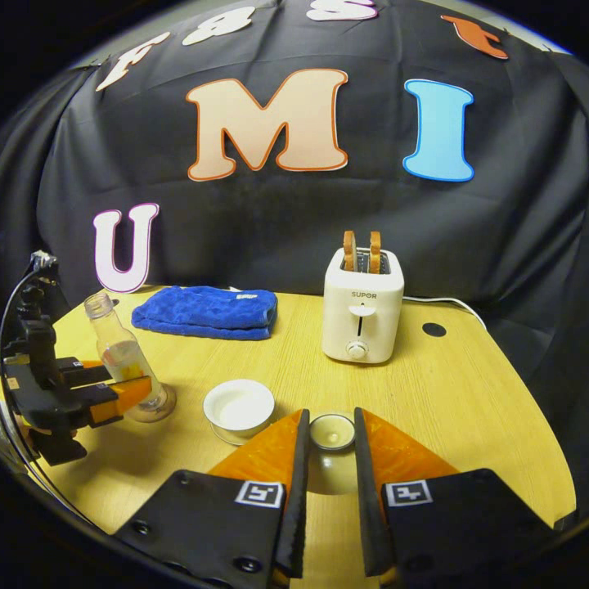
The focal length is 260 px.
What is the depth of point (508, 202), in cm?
47.7
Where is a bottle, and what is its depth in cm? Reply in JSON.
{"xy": [122, 357], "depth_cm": 24.5}
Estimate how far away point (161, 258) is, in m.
0.66
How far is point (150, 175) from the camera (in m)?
0.51
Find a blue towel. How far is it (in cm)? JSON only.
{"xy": [202, 312], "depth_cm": 53.9}
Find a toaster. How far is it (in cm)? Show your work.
Position in the image: (361, 293)
Edge pixels: (323, 301), (400, 308)
Size in pixels = sqrt((400 - 323)^2 + (308 - 301)^2) = 77 px
Real size ≈ 11.9 cm
Distance = focal length * real size / size in pixels = 260 * 11.9 / 77 = 40.2 cm
